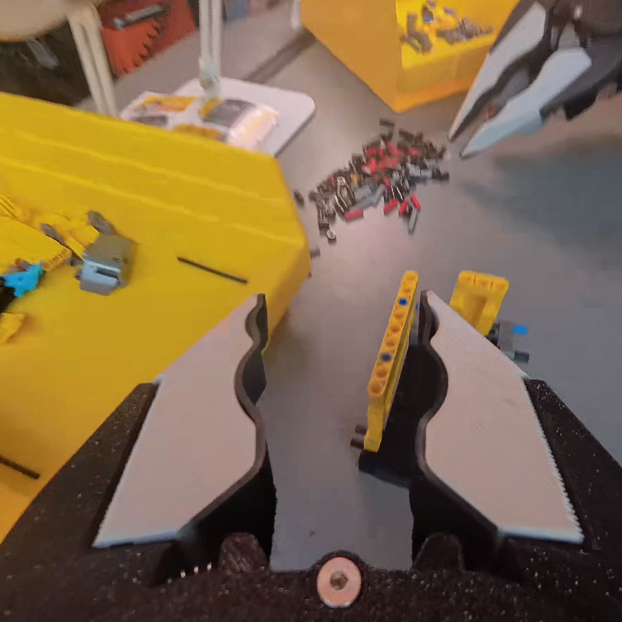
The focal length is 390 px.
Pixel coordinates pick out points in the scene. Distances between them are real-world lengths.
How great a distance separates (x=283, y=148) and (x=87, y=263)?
0.21 m

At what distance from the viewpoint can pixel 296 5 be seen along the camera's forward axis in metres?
0.61

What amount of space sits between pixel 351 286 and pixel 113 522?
24.2 centimetres

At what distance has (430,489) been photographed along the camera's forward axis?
0.220ft

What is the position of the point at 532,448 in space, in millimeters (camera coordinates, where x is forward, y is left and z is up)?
(70, -44, -27)

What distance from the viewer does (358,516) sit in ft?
0.65

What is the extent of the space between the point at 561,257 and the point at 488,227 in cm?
6.0

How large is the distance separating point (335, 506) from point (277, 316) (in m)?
0.12

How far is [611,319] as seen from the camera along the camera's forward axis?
245 millimetres

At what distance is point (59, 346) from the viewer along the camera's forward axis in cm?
28.8

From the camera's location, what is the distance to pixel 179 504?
0.07 m

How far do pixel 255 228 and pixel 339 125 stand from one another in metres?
0.22

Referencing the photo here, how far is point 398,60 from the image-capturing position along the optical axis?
0.37 m

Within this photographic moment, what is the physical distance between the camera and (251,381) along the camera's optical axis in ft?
0.33

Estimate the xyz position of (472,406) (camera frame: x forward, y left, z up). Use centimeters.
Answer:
(8.1, -3.6, -2.2)

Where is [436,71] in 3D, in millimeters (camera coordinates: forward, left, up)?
(384, -125, 231)

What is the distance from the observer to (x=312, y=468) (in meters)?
0.22
